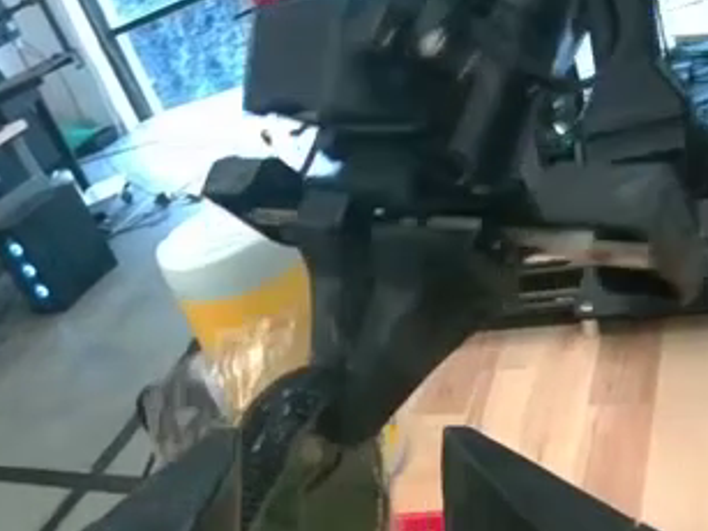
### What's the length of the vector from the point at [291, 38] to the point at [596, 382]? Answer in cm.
41.5 cm

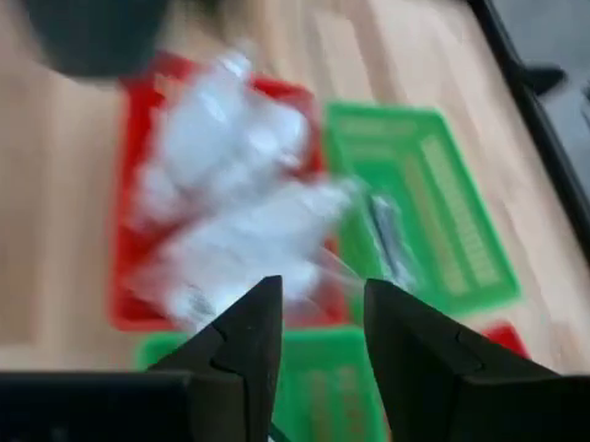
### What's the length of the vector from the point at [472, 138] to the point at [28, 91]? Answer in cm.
39.8 cm

